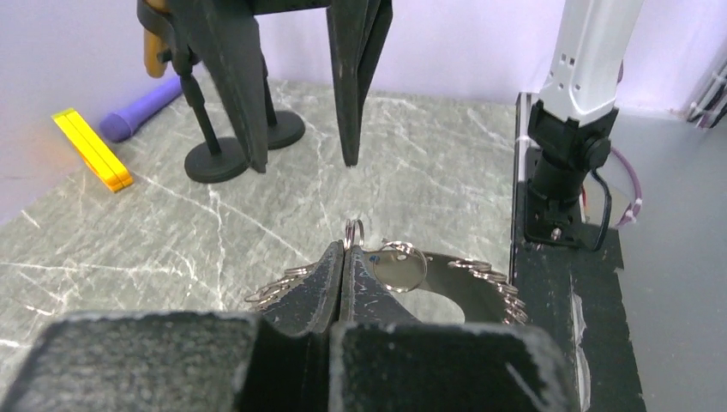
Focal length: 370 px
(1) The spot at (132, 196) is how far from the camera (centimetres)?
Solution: 57.0 cm
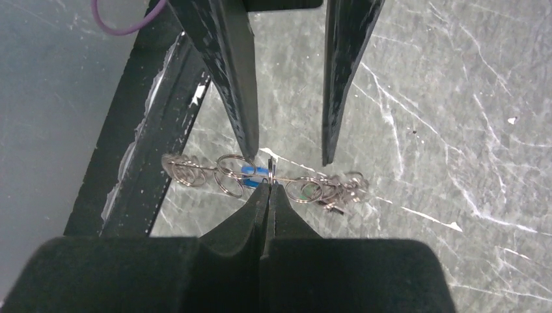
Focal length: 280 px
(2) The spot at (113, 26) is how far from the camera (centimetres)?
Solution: 40.3 cm
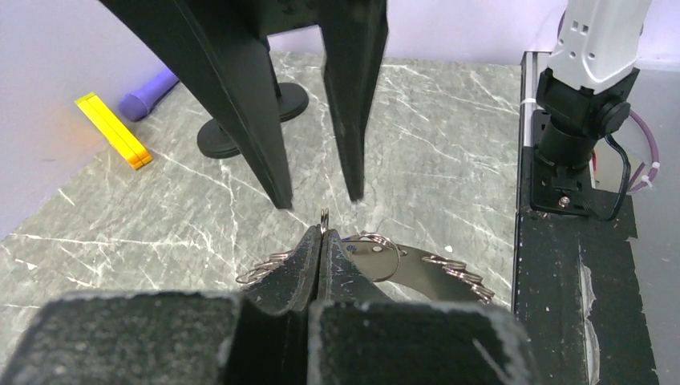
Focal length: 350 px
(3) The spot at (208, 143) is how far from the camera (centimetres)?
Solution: 58.5 cm
